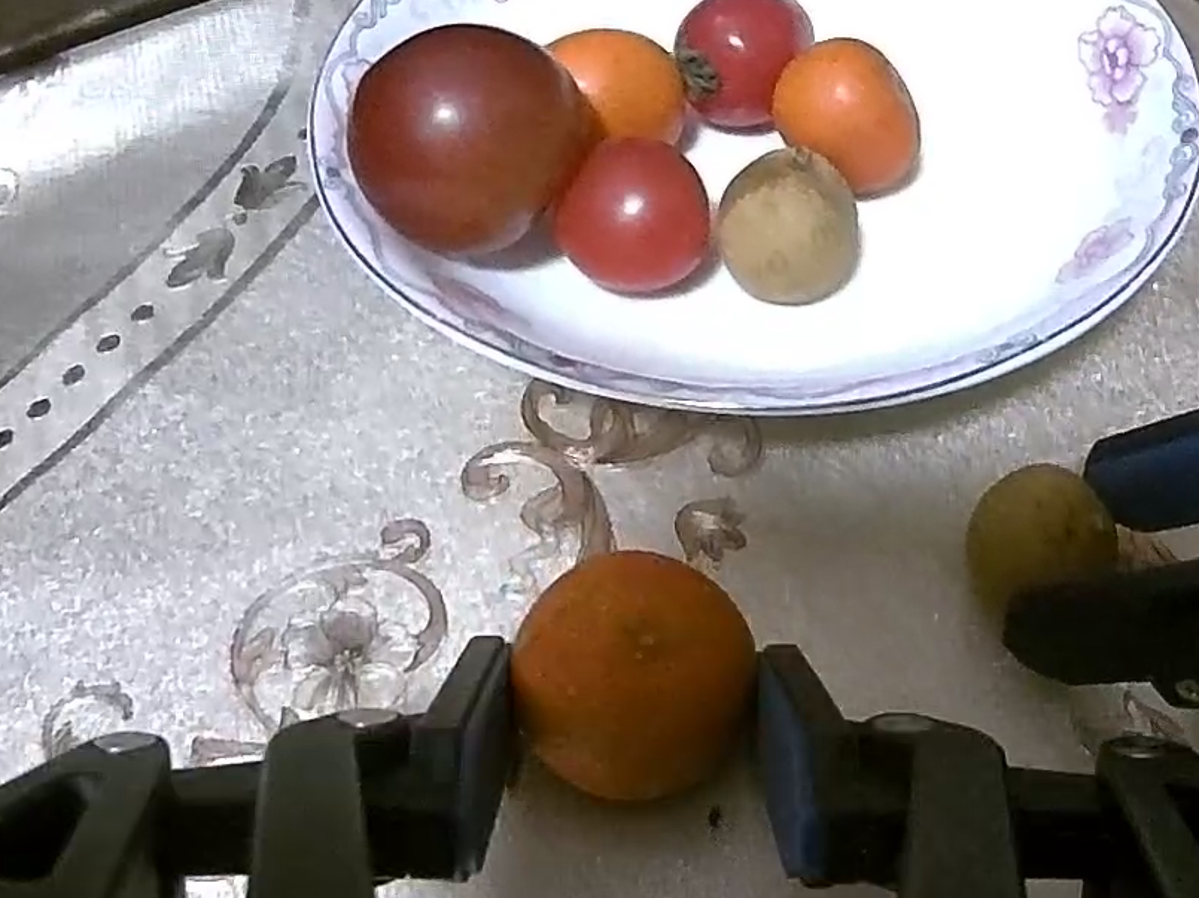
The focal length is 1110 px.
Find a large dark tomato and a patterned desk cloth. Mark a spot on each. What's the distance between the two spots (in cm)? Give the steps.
Large dark tomato: at (471, 131), depth ≈ 18.2 cm
Patterned desk cloth: at (15, 428), depth ≈ 20.8 cm
Difference across the image ≈ 11.4 cm
Depth difference = 20.8 − 18.2 = 2.6 cm
Straight-line distance = √(difference across the image² + depth difference²) = √(11.4² + 2.6²) = 11.7 cm
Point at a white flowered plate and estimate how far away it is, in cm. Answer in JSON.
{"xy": [1050, 78], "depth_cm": 22.8}
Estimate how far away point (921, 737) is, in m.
0.108
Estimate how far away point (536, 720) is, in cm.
14.6
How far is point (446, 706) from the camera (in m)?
0.125
